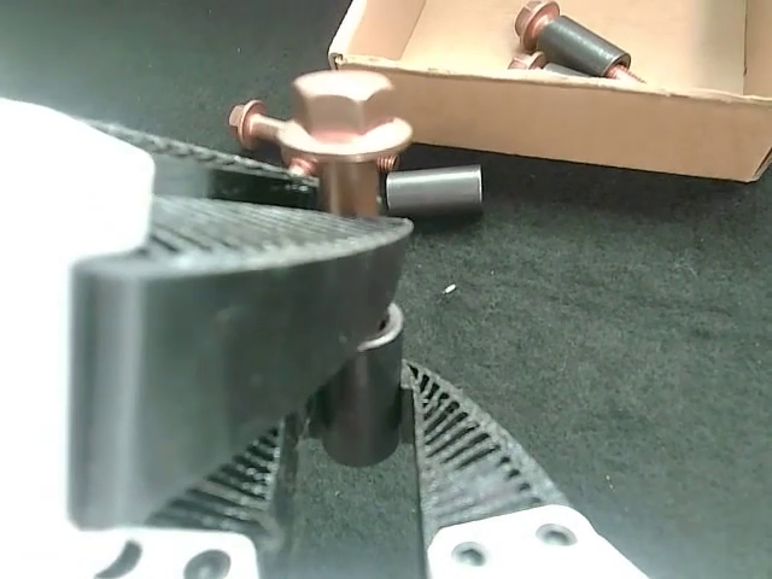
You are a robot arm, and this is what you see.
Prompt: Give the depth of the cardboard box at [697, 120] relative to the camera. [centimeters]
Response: Around 18.0 centimeters.

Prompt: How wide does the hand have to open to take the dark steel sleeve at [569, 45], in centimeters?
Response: Around 1.6 centimeters.

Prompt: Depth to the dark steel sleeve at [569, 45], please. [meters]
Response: Around 0.218 meters.

